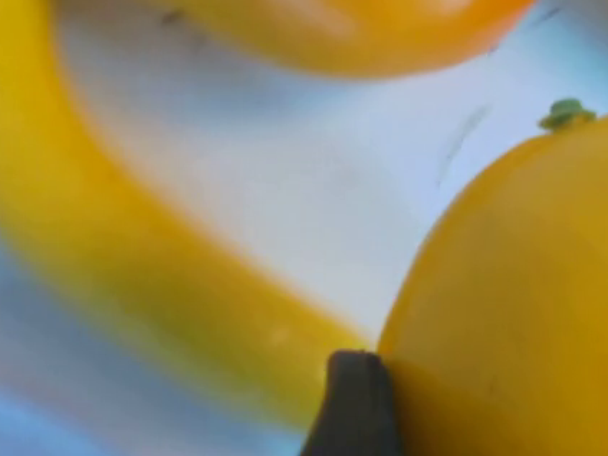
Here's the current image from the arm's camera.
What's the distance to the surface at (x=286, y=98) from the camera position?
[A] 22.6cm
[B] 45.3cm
[A] 22.6cm
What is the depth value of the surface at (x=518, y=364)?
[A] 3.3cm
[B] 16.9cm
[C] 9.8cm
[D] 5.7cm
[C] 9.8cm
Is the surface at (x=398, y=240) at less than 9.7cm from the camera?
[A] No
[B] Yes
[A] No
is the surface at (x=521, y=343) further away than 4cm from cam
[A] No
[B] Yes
[B] Yes
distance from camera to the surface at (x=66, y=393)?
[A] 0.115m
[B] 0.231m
[B] 0.231m
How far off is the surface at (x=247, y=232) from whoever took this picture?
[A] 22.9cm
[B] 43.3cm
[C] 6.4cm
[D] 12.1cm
[A] 22.9cm
